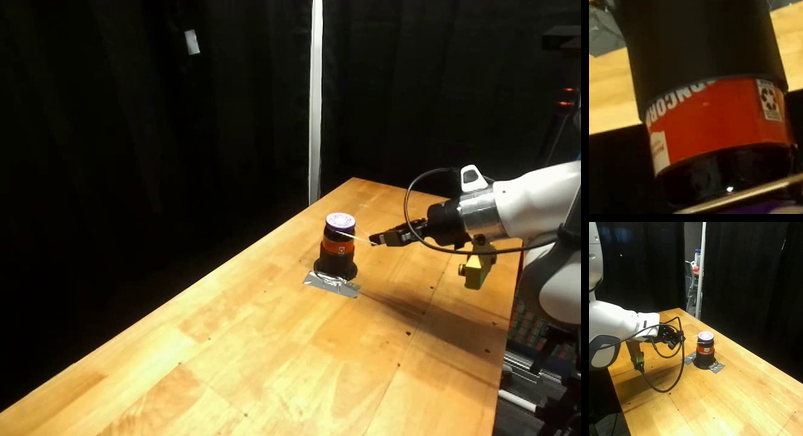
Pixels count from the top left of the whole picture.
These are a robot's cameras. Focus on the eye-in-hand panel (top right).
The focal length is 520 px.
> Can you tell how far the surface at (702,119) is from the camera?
about 240 millimetres
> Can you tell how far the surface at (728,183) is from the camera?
about 239 millimetres
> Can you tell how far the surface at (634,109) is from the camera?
about 494 millimetres
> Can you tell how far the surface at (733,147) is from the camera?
about 237 millimetres
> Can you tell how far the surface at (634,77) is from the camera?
about 267 millimetres
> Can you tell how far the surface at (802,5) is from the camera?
about 339 millimetres
